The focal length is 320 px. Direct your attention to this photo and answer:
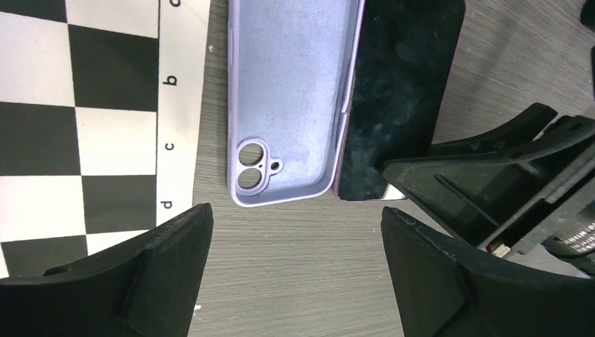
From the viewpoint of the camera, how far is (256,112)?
0.640 ft

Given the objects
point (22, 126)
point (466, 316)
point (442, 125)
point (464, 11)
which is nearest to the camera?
point (466, 316)

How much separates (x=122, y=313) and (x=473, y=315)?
80mm

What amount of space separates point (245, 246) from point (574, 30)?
35.1 cm

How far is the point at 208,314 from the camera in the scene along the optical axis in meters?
0.257

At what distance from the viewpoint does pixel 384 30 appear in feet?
0.654

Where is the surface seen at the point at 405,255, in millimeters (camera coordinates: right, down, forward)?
(39, 31, 115)

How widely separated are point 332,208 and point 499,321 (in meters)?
0.203

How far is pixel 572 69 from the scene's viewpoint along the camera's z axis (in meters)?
0.318

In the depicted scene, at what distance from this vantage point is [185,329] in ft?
0.380

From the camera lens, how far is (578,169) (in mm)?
172

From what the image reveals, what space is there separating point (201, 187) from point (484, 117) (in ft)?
0.839

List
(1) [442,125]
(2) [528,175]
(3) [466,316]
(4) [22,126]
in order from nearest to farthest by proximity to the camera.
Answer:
(3) [466,316] < (4) [22,126] < (2) [528,175] < (1) [442,125]

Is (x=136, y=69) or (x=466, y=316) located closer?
(x=466, y=316)

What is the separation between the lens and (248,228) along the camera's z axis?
23.5 cm

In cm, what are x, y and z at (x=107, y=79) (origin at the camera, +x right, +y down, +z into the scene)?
(-9.2, -4.3, 15.7)

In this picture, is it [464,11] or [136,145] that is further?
[464,11]

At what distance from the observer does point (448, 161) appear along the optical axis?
0.204 m

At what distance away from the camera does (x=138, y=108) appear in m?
0.168

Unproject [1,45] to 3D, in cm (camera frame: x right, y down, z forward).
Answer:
(-12.4, -5.2, 13.6)

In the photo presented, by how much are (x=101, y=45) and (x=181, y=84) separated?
3.8cm

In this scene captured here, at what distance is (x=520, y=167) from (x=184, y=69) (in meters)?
0.198

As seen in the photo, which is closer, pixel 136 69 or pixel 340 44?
pixel 136 69
